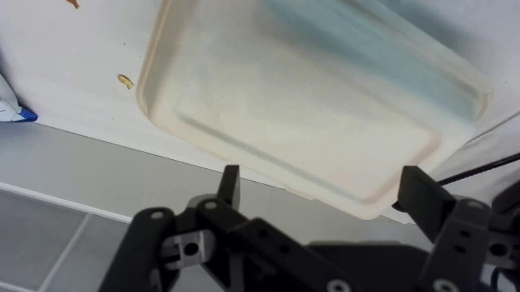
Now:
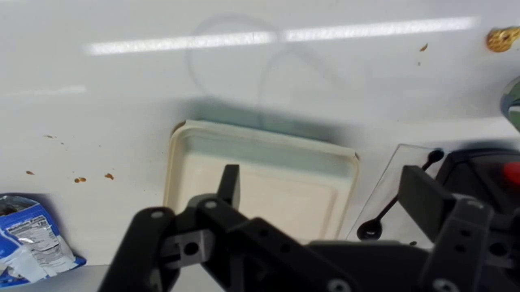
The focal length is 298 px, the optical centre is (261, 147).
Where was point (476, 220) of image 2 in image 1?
on the gripper
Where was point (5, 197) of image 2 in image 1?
out of view
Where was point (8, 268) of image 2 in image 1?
out of view
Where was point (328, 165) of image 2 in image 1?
[446, 94]
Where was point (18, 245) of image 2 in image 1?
out of view
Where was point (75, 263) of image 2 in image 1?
[21, 116]
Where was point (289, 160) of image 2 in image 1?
[387, 61]
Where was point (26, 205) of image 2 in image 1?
out of view
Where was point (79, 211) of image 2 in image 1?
[25, 45]
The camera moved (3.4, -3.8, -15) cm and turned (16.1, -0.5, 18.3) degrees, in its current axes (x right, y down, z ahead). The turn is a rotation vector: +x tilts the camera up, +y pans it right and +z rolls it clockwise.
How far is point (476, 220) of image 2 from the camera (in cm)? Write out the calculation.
Match in image 1: it moves with the camera, so can't triangulate
Depth: about 10.3 cm
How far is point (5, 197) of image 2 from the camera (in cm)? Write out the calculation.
Match in image 1: out of view, so can't triangulate
Depth: about 46.3 cm
